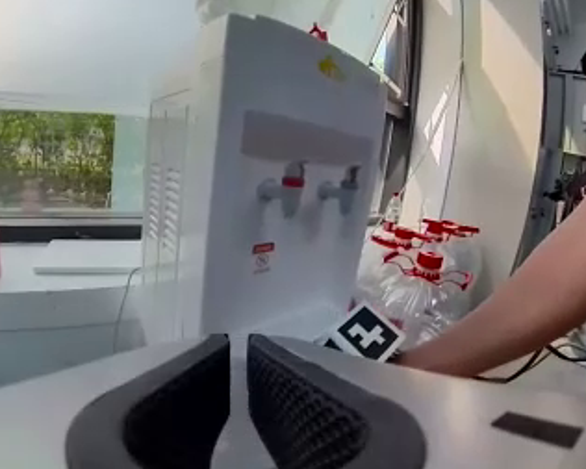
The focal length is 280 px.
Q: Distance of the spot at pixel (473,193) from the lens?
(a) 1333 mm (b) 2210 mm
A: (a)
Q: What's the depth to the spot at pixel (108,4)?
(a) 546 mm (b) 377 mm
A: (a)
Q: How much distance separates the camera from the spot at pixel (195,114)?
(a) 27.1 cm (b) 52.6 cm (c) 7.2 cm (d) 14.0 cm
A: (a)
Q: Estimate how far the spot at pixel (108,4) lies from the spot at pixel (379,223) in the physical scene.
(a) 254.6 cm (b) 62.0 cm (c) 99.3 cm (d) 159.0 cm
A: (d)
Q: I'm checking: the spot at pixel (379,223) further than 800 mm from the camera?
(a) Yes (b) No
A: (a)
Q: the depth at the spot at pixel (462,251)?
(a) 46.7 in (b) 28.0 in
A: (a)
